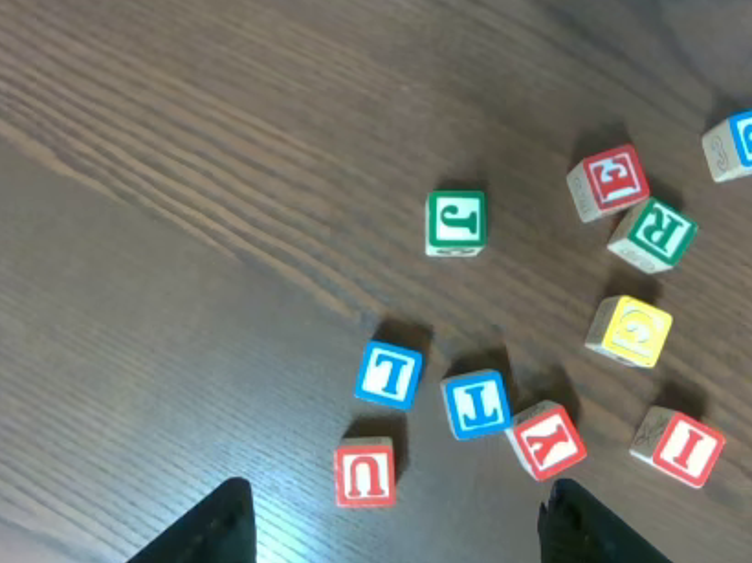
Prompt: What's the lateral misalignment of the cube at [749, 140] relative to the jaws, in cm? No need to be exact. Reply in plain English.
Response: Just about 19 cm to the right.

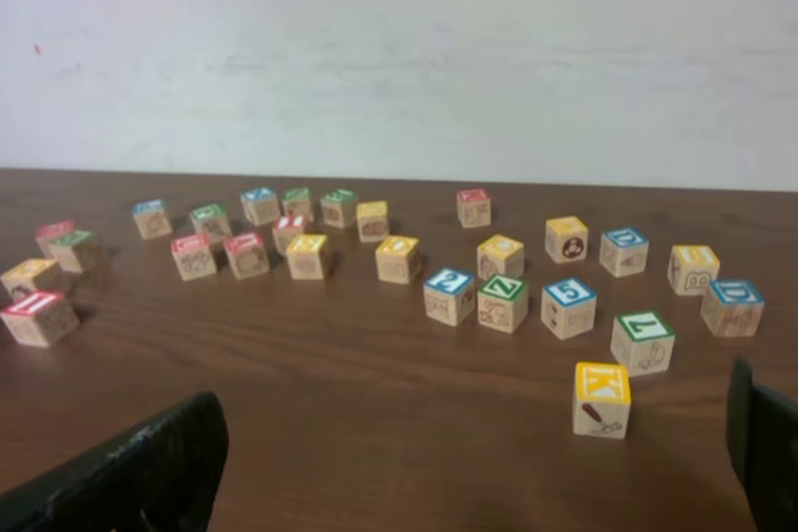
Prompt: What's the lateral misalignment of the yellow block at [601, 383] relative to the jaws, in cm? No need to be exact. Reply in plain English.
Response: Just about 8 cm to the right.

